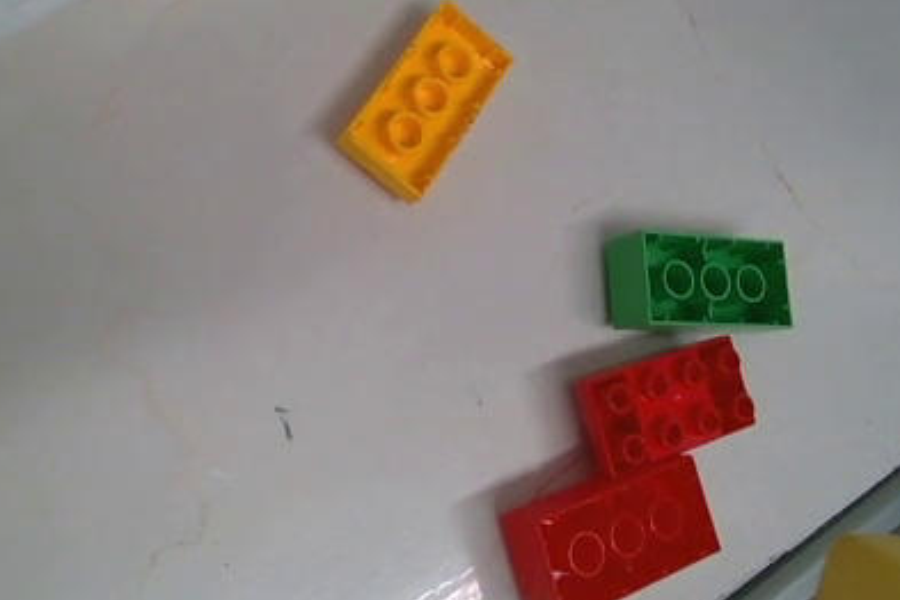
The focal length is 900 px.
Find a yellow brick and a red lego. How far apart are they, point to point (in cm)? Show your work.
Yellow brick: at (411, 124), depth ≈ 28.5 cm
Red lego: at (589, 543), depth ≈ 26.9 cm
Offset across the image ≈ 13.8 cm
Depth offset = 28.5 − 26.9 = 1.6 cm
Straight-line distance = √(offset across the image² + depth offset²) = √(13.8² + 1.6²) = 13.9 cm
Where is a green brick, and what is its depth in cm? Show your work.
Position in the image: (672, 280)
Edge pixels: (698, 234), (698, 326)
Size in the image = 326 − 234 = 92 px
True size ≈ 3.1 cm
Depth = focal length × true size ÷ size in the image = 900 × 3.1 ÷ 92 = 30.3 cm
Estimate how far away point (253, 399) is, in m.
0.26
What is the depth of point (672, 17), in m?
0.35
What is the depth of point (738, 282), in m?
0.31
